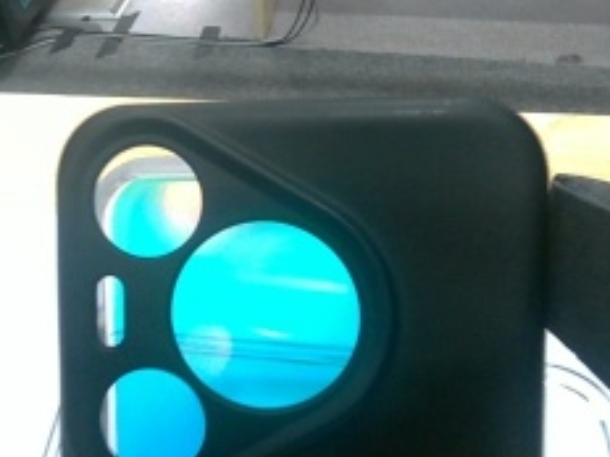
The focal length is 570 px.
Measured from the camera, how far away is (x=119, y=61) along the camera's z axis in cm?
145.0

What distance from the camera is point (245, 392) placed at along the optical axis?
3.87 inches

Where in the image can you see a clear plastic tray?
(600, 447)

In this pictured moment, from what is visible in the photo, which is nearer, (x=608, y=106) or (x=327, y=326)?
(x=327, y=326)

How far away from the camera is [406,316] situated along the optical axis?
84mm

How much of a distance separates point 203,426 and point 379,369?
34 mm

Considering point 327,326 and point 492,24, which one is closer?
point 327,326

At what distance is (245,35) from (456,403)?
61.00 inches

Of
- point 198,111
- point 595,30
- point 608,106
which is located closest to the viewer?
point 198,111

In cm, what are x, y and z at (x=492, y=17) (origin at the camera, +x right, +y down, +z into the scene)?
(49.2, -56.5, 159.3)

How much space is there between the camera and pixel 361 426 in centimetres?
9.9

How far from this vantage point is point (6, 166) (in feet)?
0.90

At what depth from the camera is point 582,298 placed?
8.7cm

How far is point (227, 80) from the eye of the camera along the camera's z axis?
141.0cm

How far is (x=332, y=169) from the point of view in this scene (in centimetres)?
8.2

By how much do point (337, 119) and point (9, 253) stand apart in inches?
7.19

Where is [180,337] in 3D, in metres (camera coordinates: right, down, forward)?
(-0.019, 0.016, 0.083)

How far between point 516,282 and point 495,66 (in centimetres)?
149.2
